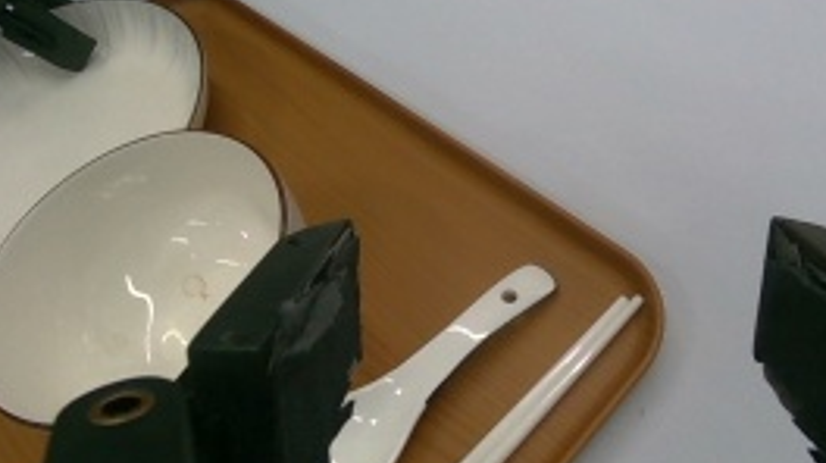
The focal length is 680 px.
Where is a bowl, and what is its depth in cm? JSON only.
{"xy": [142, 239], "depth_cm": 26.7}
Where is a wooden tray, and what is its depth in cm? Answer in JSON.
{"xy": [455, 223], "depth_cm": 29.2}
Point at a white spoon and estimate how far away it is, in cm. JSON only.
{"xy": [364, 452], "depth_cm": 23.5}
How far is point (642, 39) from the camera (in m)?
0.34
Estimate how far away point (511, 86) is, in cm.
33.6
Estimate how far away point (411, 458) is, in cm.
24.2
